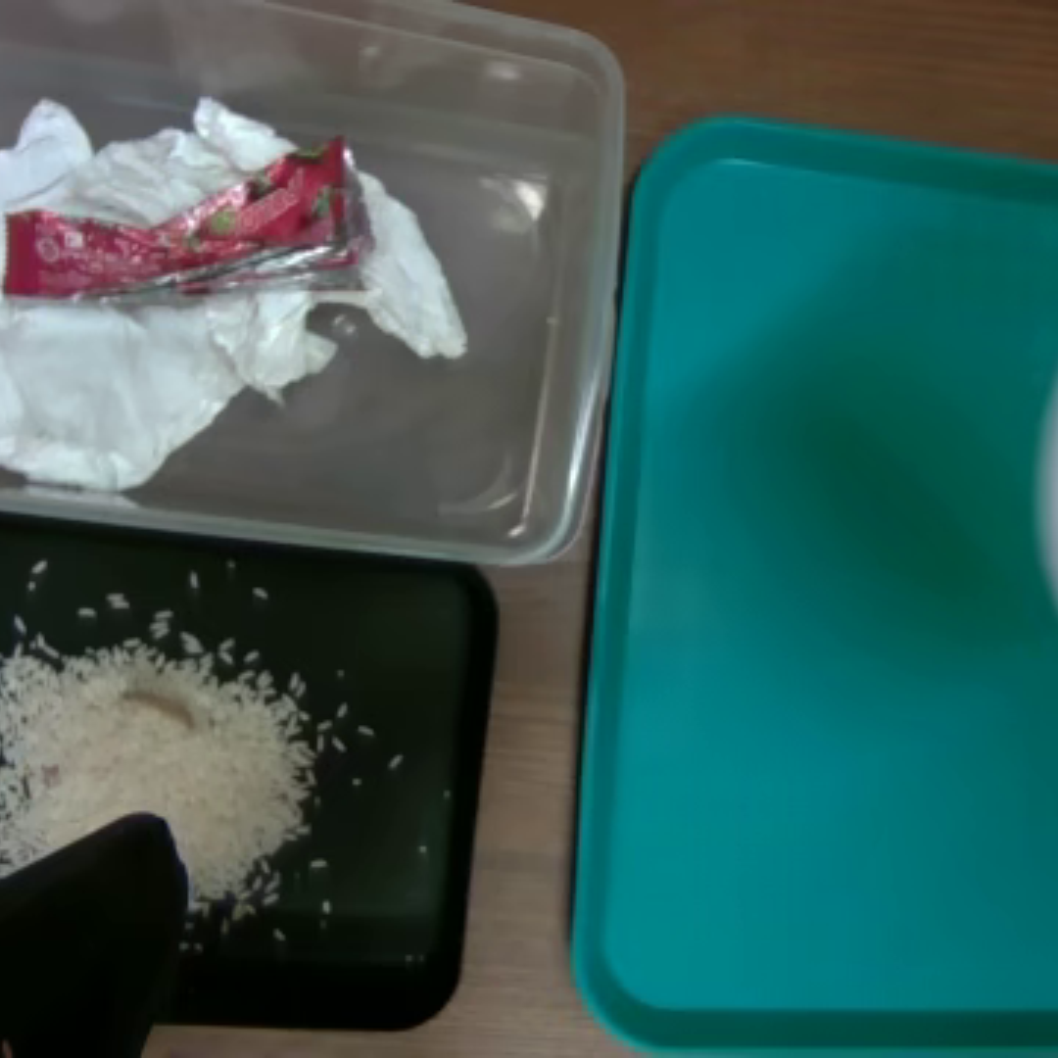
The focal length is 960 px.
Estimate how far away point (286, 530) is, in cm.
33.8
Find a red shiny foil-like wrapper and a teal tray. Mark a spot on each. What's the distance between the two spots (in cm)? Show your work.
Red shiny foil-like wrapper: pixel (277, 233), depth: about 36.2 cm
Teal tray: pixel (839, 853), depth: about 43.6 cm
Difference across the image: about 34.7 cm
Depth difference = 43.6 - 36.2 = 7.4 cm
Total distance = sqrt(difference across the image^2 + depth difference^2) = sqrt(34.7^2 + 7.4^2) = 35.5 cm
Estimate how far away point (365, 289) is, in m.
0.387
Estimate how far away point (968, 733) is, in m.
0.448
